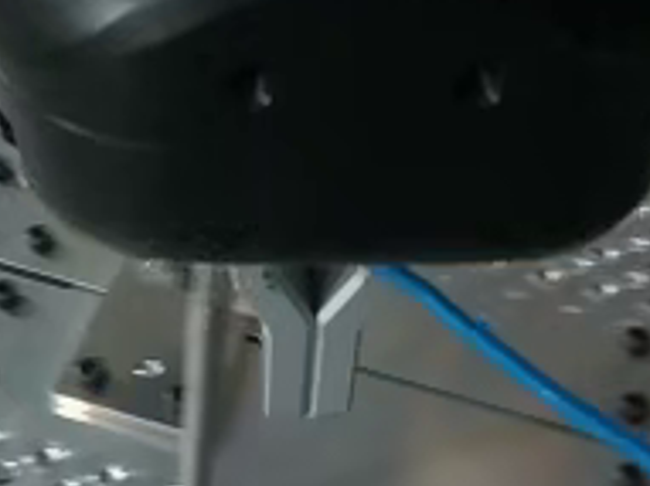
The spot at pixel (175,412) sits 32.0 centimeters from the camera.
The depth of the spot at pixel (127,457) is 31.1 centimeters.
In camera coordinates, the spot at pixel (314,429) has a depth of 32.9 centimeters.
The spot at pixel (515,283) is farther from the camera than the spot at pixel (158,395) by 6.9 centimeters.
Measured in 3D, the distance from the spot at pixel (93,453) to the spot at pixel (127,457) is 1.1 centimeters.
